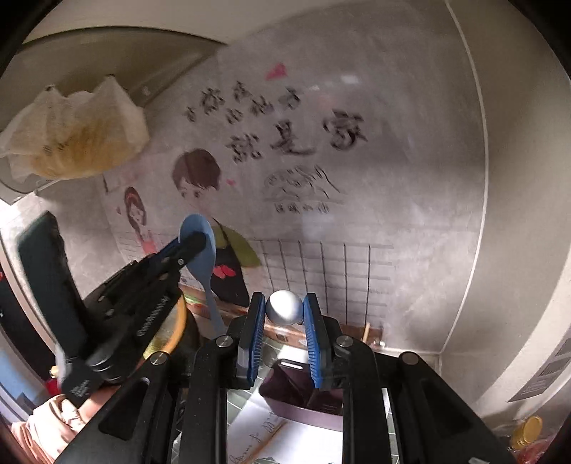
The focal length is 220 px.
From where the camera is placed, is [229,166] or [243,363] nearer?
[243,363]

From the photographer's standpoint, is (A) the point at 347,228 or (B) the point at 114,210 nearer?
(A) the point at 347,228

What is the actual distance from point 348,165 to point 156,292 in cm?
27.9

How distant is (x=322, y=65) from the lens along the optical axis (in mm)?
229

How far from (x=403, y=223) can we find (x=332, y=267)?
148 mm

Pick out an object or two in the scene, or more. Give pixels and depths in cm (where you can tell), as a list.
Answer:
- wooden chopstick (367, 330)
- steel spoon (205, 262): 20.1 cm
- purple caddy (303, 393): 38.0 cm

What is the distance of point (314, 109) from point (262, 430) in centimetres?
58.9

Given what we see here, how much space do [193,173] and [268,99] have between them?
0.235 meters

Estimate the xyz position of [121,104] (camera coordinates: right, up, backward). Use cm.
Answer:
(-31.8, 26.9, -27.5)

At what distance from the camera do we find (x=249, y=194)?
0.391 meters

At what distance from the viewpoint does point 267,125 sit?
1.022 feet

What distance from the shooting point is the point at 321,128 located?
0.914ft

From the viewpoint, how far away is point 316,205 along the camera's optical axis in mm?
341

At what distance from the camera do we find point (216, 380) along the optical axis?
0.054 meters

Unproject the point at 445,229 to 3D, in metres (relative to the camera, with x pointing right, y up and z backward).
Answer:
(0.234, 0.019, -0.257)

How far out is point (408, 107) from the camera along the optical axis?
0.689ft

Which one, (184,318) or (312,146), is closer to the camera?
(312,146)

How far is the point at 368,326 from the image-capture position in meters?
0.405
